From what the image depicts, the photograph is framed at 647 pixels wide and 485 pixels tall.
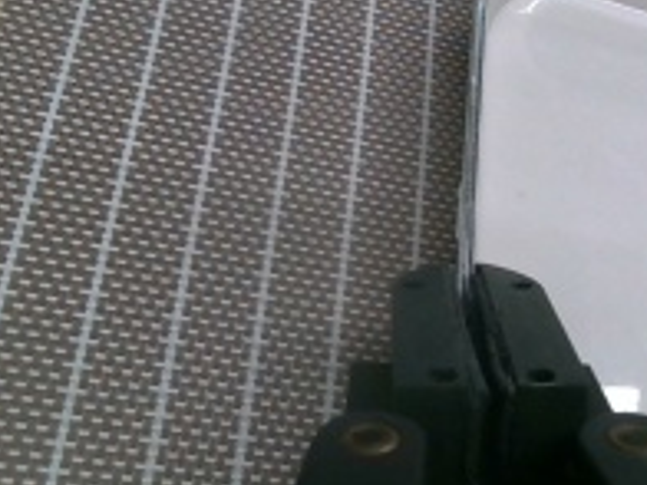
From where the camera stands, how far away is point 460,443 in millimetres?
77

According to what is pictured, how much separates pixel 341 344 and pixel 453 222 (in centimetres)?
3.2

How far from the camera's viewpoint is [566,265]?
0.124 meters

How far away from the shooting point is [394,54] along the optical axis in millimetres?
142

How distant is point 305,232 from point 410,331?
43 millimetres

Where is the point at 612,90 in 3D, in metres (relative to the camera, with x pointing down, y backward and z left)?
(-0.033, -0.151, -0.063)

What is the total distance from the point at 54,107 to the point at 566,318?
9.2 centimetres

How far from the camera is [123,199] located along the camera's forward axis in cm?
12.1

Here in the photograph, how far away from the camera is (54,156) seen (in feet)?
0.396

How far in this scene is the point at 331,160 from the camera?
131mm

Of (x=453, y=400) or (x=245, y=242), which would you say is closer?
(x=453, y=400)

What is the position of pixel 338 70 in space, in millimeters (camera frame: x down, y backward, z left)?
(-32, -138, -3)

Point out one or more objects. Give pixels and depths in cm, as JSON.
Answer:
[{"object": "placemat", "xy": [156, 216], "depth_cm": 12.1}]

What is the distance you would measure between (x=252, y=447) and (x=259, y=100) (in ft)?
0.200

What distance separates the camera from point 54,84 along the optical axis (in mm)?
125

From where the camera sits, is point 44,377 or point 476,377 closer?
point 476,377

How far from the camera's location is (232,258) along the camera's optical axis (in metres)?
0.121

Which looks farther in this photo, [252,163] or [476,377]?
[252,163]
